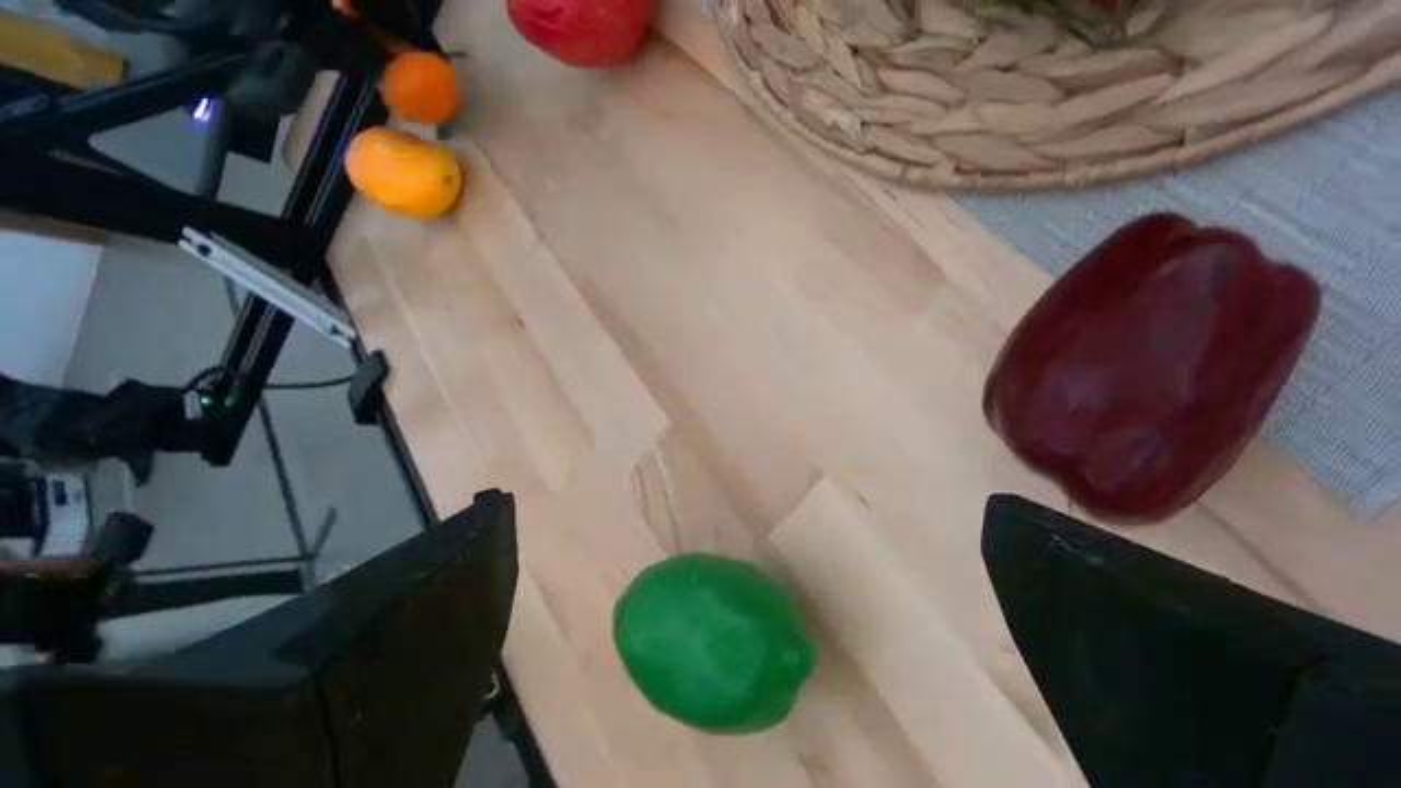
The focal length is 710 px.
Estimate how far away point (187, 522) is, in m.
3.33
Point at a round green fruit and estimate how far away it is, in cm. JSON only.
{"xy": [712, 638], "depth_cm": 26.4}
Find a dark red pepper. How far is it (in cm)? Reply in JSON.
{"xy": [1154, 346], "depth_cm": 18.0}
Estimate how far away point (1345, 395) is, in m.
0.20
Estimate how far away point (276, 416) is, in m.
2.78
